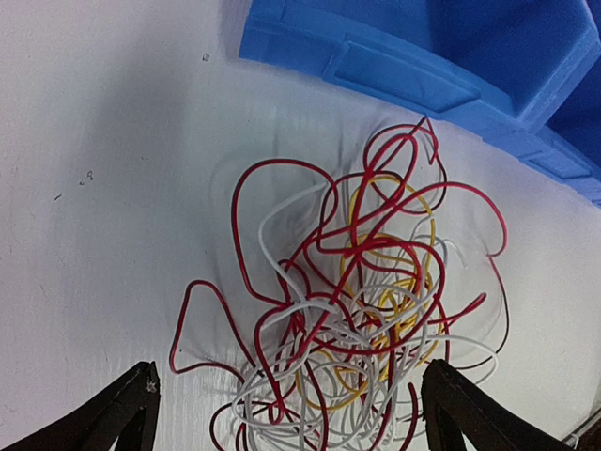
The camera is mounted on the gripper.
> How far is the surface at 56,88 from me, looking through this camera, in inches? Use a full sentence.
The surface at 56,88 is at a depth of 5.0 in.
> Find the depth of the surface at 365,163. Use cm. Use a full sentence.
Relative to the camera, the surface at 365,163 sits at a depth of 17.1 cm.
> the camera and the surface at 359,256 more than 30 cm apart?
No
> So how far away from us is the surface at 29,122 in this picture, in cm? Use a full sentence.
From the viewpoint of this photo, the surface at 29,122 is 12.2 cm away.
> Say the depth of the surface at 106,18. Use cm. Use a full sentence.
The z-distance from the camera to the surface at 106,18 is 13.4 cm.
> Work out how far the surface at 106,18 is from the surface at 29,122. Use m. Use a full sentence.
The surface at 106,18 and the surface at 29,122 are 0.072 m apart.
